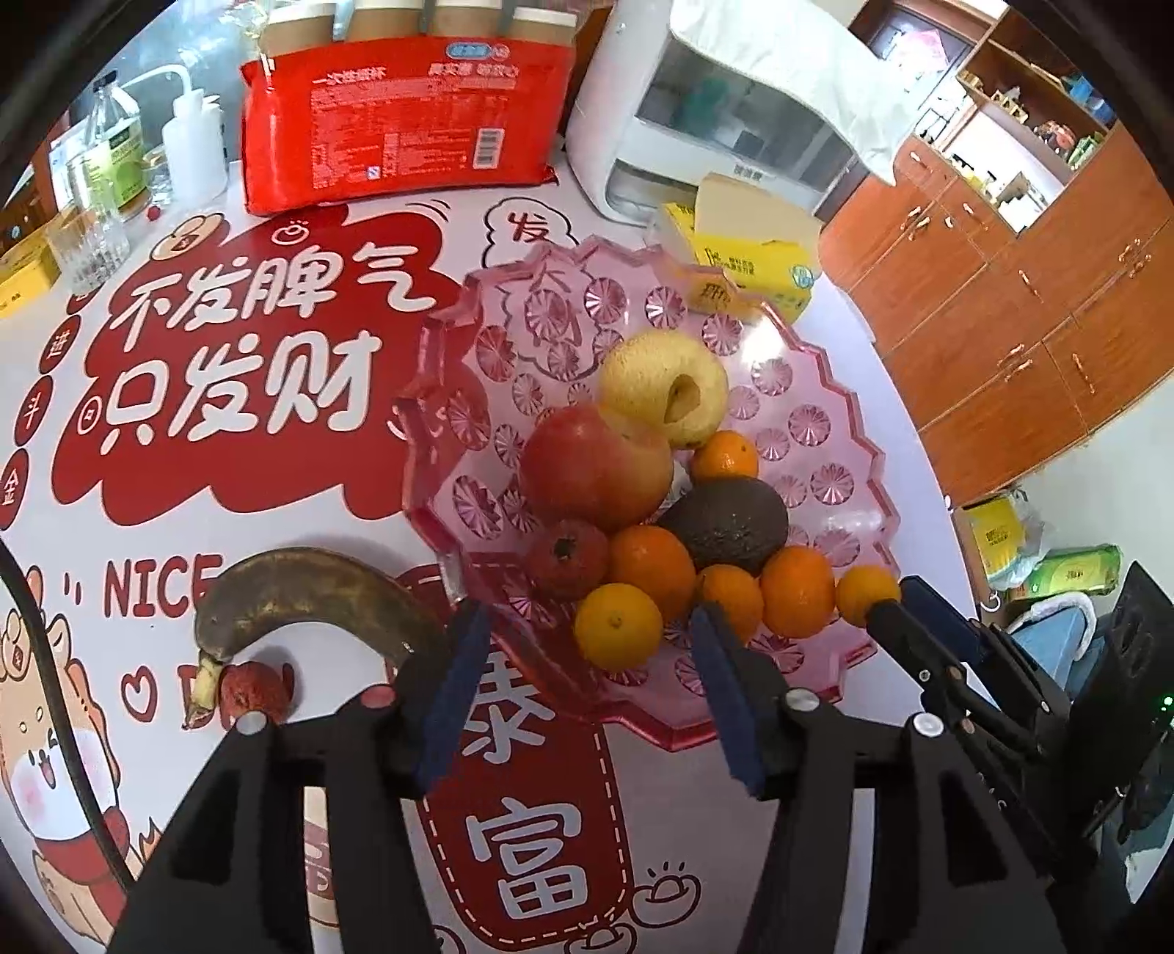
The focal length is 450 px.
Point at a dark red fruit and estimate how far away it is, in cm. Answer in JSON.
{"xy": [569, 562], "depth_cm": 17.0}
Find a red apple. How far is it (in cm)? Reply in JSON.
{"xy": [595, 470], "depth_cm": 18.7}
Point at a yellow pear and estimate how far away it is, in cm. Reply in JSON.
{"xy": [665, 386], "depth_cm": 22.0}
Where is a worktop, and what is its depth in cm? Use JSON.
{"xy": [661, 845], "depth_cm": 18.2}
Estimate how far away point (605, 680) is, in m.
0.15
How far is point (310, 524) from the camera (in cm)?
19.6
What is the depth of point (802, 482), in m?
0.27
